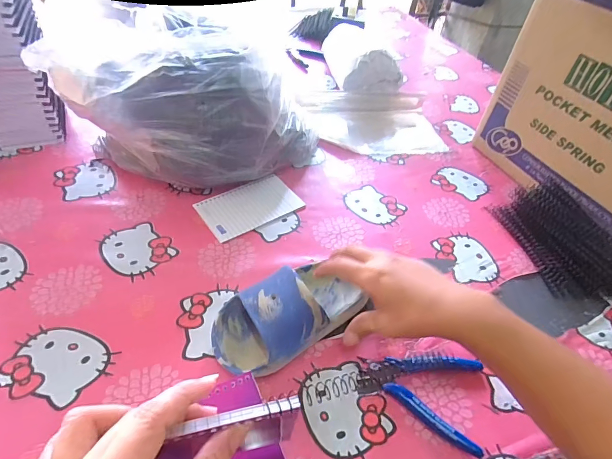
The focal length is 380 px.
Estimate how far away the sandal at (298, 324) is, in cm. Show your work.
Edges: (222, 366), (343, 281)
Actual span: about 14.8 cm
Span in the image = sqrt((343 - 222)^2 + (366 - 281)^2) = 148 px
Depth = focal length * actual span / span in the image = 380 * 14.8 / 148 = 38.0 cm
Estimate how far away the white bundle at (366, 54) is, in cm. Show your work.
Edges: (324, 57), (394, 58)
Actual span: about 14.1 cm
Span in the image = sqrt((394 - 324)^2 + (58 - 57)^2) = 70 px
Depth = focal length * actual span / span in the image = 380 * 14.1 / 70 = 76.5 cm
